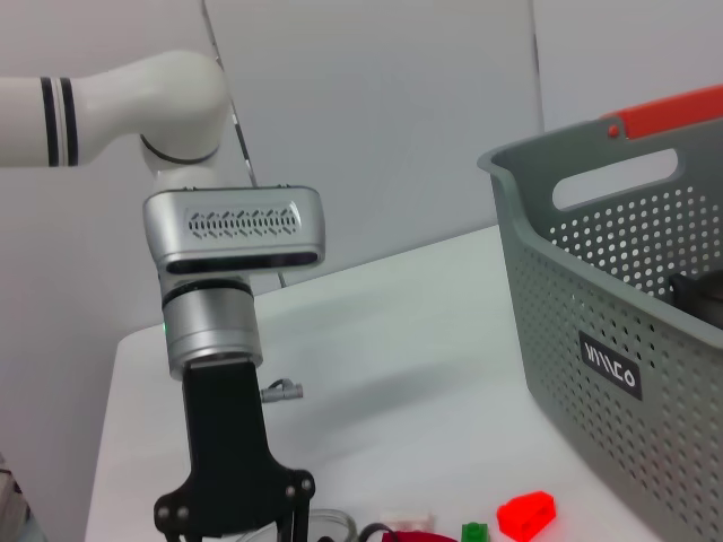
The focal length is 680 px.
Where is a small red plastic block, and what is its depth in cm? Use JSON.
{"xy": [525, 514], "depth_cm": 42.7}
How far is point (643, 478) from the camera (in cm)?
39.0
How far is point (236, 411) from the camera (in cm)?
40.3
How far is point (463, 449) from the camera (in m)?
0.52
